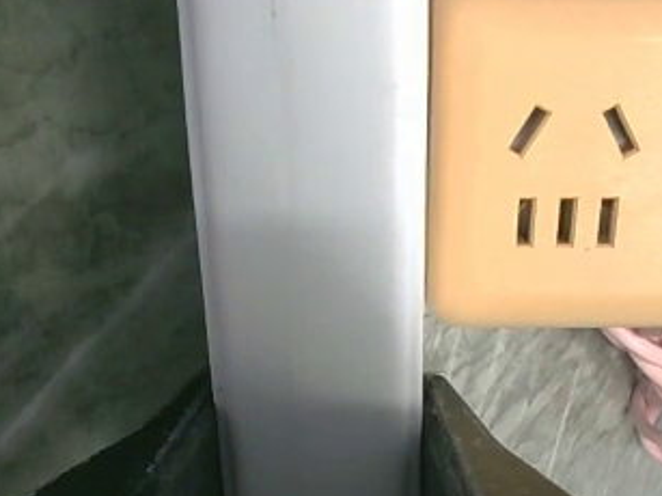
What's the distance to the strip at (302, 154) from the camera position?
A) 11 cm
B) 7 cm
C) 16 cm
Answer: A)
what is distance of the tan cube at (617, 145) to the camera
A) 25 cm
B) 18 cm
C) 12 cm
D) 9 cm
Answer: C)
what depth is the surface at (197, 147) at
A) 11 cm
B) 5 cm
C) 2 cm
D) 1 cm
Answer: A)
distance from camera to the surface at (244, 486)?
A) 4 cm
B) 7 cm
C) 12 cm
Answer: C)
